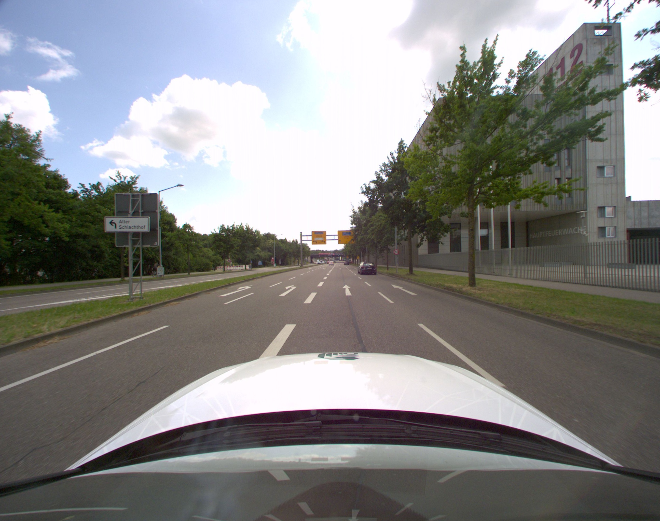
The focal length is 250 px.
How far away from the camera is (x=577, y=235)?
32.4m

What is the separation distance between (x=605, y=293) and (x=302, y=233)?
160 feet

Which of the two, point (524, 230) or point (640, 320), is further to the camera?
point (524, 230)

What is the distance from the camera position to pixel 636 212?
101ft

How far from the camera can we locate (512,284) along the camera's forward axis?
13.5 m

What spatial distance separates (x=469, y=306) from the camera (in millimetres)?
7888

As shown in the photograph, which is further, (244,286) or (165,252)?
(165,252)

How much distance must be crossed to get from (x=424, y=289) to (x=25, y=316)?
14202mm

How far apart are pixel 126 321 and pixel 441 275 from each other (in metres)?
22.0

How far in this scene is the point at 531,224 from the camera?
4004cm

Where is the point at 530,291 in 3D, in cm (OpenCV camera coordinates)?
(875, 142, 1104)

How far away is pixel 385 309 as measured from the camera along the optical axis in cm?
758

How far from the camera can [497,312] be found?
7.07 meters

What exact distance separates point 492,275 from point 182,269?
4699cm

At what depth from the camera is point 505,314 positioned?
6.87 metres

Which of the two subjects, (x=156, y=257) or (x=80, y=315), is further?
(x=156, y=257)

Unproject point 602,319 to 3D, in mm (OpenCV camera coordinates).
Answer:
(5859, 1303, 5394)

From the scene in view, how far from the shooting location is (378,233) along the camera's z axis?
32965 mm

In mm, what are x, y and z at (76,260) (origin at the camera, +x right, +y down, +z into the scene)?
(-28116, 145, 26865)

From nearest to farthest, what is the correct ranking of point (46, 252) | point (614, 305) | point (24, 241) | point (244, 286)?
point (614, 305)
point (244, 286)
point (46, 252)
point (24, 241)

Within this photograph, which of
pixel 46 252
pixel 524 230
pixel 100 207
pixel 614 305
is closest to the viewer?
pixel 614 305

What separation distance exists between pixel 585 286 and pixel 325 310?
13.9 meters

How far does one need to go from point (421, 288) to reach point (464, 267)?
15.4 m
